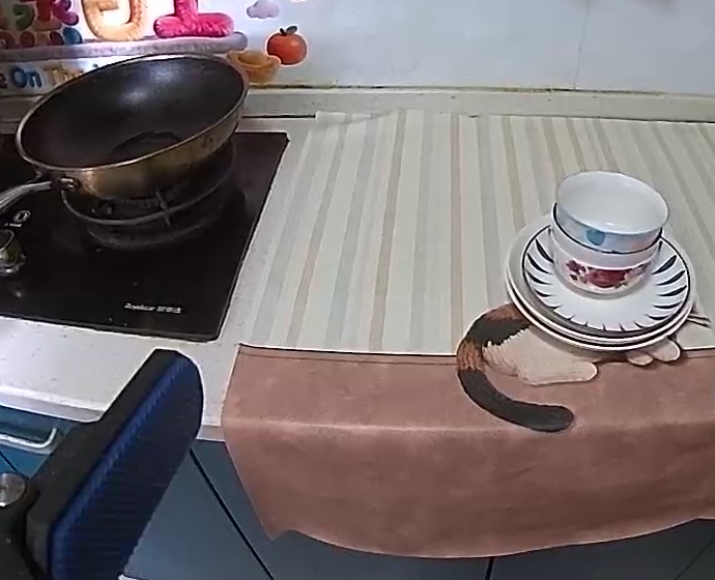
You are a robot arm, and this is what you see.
Distance, the stove at x=59, y=252 to pixel x=419, y=359? In mm, please. Roughly is fine. 484 mm
Compare the depth of pixel x=333, y=343 and the striped counter at x=411, y=210. Which is farther? The striped counter at x=411, y=210
Pixel x=283, y=476 and the stove at x=59, y=252: which is further from the camera? The stove at x=59, y=252
I want to know how far pixel x=663, y=458 is from the camera. In mm, please. Roughly is fine. 573 mm
Depth reading at pixel x=162, y=262? In mm, please. Roughly is fine. 745 mm
Need depth of pixel x=88, y=289 from the camera. In mm, please. Roughly is fine. 717 mm
Guess how far pixel x=93, y=358 is from the lens. In mm, please. Roughly is fine. 649 mm
